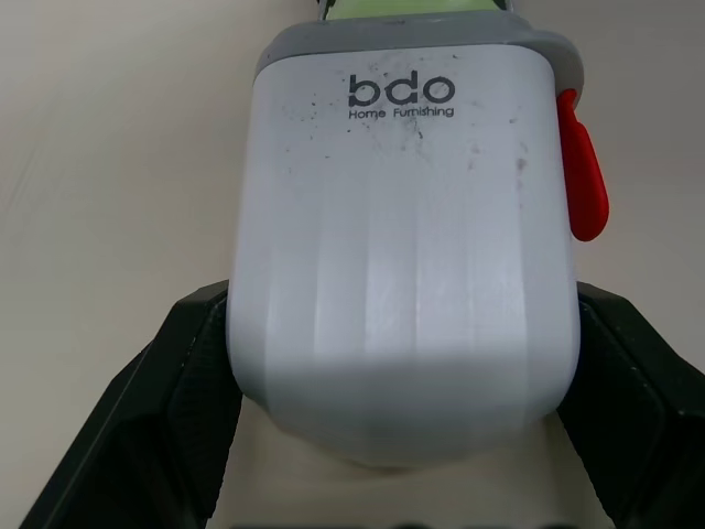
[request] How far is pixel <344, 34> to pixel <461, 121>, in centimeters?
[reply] 2.9
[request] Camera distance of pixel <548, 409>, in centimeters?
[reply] 6.7
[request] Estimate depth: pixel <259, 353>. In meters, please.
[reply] 0.066
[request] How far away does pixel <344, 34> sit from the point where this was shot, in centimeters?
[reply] 8.1
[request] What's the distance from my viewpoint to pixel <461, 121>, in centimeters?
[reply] 7.3
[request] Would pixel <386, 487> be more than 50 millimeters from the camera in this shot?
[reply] yep
